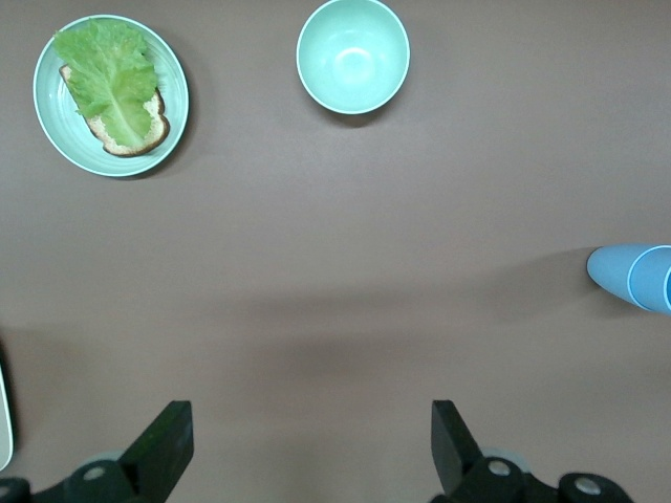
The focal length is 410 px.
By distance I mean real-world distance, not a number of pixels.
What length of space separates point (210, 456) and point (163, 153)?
0.446 metres

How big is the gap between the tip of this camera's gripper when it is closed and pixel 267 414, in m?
0.475

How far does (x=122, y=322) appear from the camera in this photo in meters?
0.582

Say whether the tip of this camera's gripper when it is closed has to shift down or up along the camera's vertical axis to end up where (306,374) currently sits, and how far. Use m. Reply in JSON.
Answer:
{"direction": "down", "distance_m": 0.109}

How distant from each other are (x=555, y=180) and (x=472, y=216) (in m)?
0.120

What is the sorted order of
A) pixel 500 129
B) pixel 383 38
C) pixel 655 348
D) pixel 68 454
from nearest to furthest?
pixel 383 38 < pixel 500 129 < pixel 655 348 < pixel 68 454

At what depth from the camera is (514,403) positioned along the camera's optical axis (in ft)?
1.932

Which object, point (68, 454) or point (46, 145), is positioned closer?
point (46, 145)

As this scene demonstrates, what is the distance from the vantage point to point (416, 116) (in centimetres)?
53.5

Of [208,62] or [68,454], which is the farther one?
[68,454]

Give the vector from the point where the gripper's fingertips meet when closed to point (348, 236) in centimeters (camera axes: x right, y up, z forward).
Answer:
(2.4, 8.9, 39.4)

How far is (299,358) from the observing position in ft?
1.918

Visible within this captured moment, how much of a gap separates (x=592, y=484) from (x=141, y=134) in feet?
1.852

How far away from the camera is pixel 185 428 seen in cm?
14.6

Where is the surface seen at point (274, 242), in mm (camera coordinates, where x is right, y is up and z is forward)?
(-89, 19, 561)

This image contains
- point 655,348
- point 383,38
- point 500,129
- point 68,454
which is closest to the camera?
point 383,38

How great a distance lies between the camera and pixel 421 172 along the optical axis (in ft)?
1.789

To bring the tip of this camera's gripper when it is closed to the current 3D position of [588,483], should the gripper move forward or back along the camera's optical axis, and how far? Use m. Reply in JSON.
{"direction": "back", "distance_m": 0.070}

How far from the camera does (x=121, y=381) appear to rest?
23.42 inches

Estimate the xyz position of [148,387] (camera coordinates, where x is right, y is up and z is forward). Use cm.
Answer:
(-28.1, -19.3, 59.5)

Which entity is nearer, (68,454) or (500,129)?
(500,129)

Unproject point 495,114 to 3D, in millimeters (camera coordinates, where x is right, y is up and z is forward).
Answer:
(207, 187, 533)

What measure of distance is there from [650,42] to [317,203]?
0.475 m

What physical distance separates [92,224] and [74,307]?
4.90 inches

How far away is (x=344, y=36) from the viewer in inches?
20.00

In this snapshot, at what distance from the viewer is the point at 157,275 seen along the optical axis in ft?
1.873

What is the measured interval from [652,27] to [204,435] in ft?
2.706
